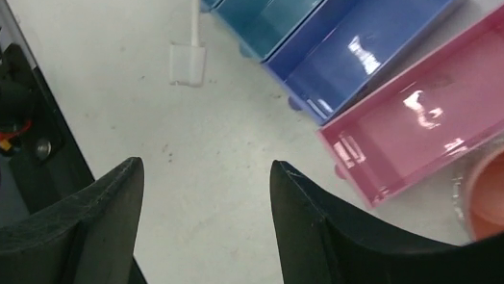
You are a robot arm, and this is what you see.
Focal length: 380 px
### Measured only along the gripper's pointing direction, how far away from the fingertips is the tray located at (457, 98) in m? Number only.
0.144

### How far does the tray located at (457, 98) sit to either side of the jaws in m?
right 0.217

